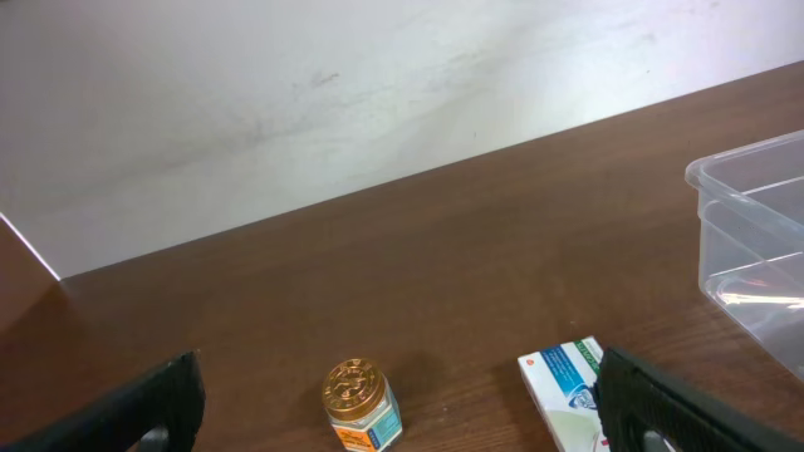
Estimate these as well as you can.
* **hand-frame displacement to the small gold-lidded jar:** Left 24 millimeters, down 124 millimeters, forward 94 millimeters
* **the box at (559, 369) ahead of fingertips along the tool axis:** 112 millimeters
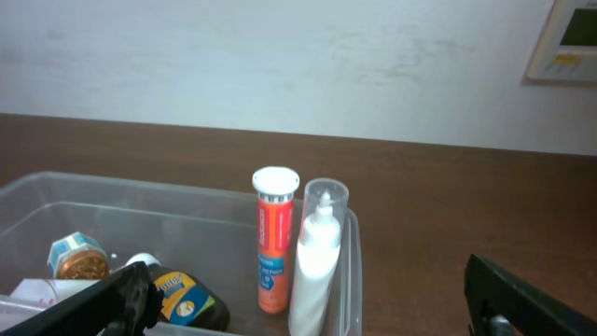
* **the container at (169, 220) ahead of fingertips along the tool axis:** 178 millimeters
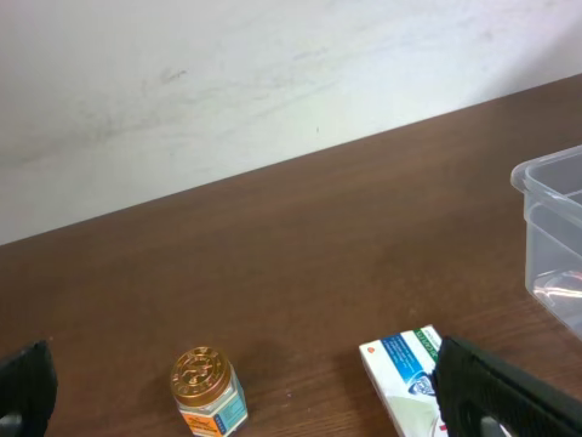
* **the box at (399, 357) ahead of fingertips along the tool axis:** 112 millimeters
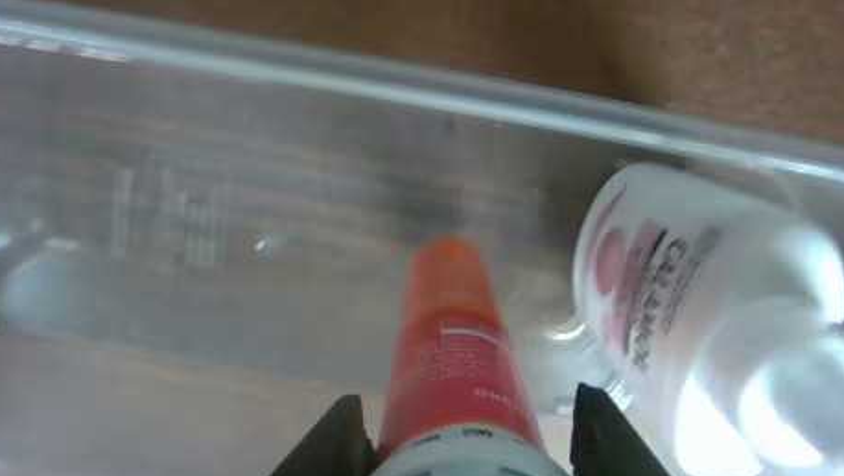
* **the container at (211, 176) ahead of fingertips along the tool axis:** 133 millimeters
